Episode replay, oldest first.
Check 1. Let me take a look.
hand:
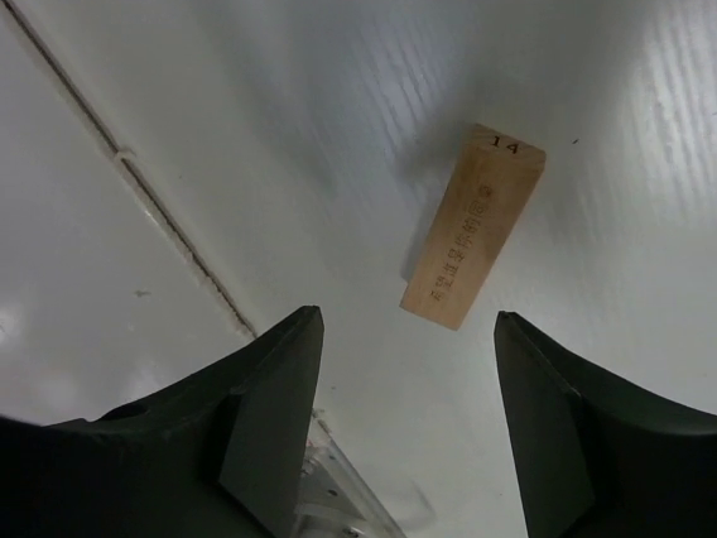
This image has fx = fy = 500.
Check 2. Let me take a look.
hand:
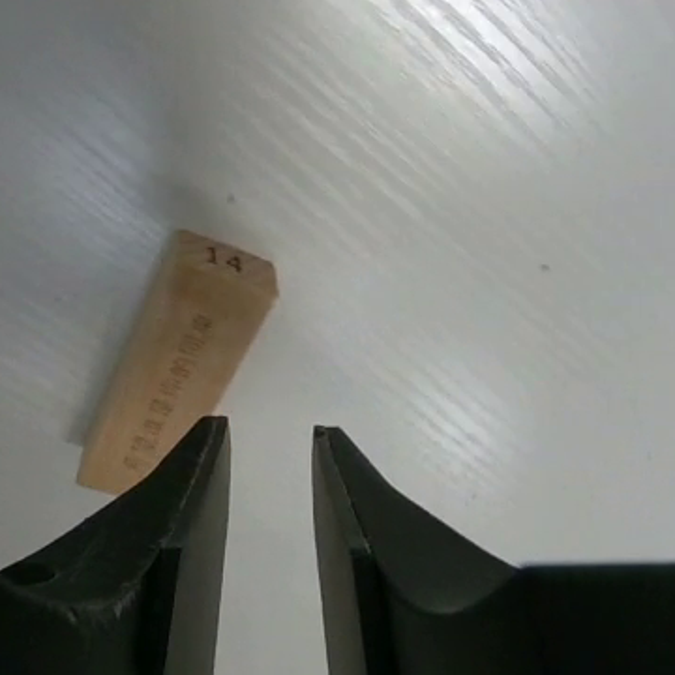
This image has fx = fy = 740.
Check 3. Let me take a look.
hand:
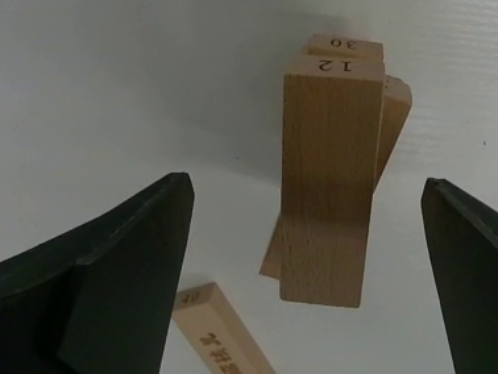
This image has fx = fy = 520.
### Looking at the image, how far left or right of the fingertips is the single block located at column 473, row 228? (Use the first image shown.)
0.023 metres right.

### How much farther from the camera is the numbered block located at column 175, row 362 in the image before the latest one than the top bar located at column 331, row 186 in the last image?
0.032 metres.

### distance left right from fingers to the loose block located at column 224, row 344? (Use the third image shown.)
0.044 metres left.

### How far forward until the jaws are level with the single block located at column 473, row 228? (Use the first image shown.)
0.030 metres.

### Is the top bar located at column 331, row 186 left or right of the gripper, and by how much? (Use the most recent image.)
0.008 metres right.

